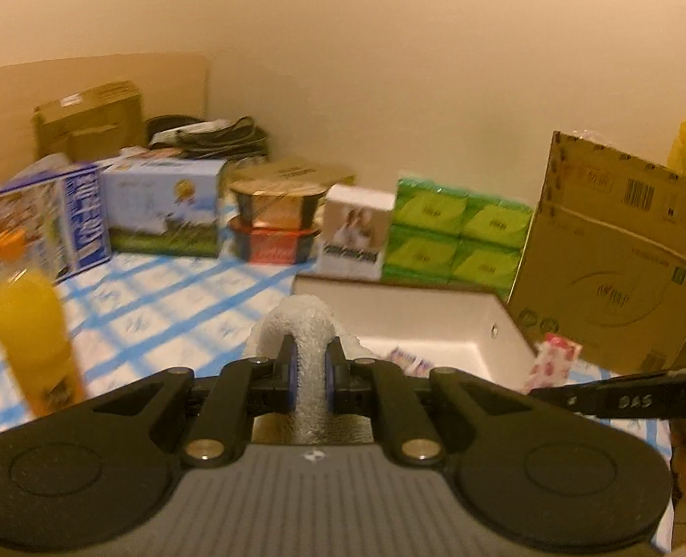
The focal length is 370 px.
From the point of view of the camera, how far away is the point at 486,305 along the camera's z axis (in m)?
0.601

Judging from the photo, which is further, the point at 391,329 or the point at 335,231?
the point at 335,231

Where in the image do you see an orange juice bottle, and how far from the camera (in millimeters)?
[34,336], 247 millimeters

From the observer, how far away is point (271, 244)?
0.793 m

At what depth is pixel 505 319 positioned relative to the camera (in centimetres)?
55.2

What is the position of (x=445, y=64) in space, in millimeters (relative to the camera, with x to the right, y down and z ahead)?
(352, -692, 1034)

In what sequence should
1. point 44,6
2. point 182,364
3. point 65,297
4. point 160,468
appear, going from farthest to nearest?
point 44,6, point 65,297, point 182,364, point 160,468

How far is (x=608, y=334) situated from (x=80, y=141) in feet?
5.063

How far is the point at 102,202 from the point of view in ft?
2.165

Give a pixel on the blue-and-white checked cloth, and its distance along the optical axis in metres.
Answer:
(165, 307), 0.616 metres

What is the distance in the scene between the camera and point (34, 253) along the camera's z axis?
0.534 m

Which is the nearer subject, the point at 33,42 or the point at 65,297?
the point at 65,297

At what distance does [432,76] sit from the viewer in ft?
3.526

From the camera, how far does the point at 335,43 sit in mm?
1187

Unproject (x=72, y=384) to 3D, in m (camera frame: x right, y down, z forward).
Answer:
(-0.271, 0.114, 0.291)

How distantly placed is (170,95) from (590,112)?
1.705 meters

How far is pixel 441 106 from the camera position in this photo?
1.106 metres

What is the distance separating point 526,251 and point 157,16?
5.647 ft

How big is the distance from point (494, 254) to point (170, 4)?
1.717m
